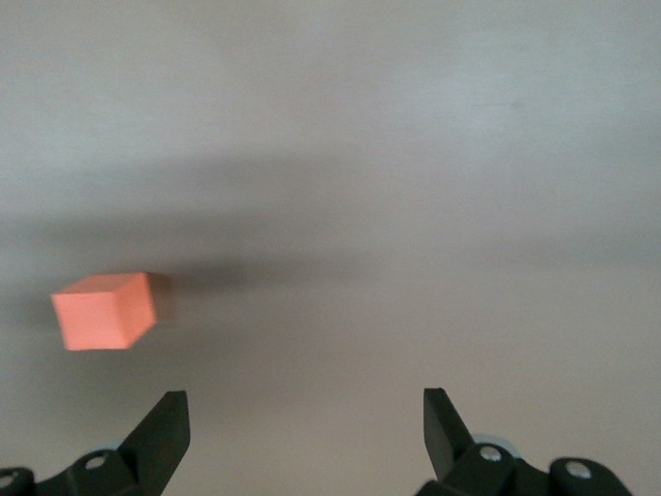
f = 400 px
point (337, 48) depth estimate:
35.5 centimeters
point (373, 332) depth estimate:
42.7 centimeters
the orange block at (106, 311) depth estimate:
35.7 centimeters
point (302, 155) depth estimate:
38.4 centimeters
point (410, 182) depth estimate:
38.1 centimeters
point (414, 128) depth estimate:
36.8 centimeters
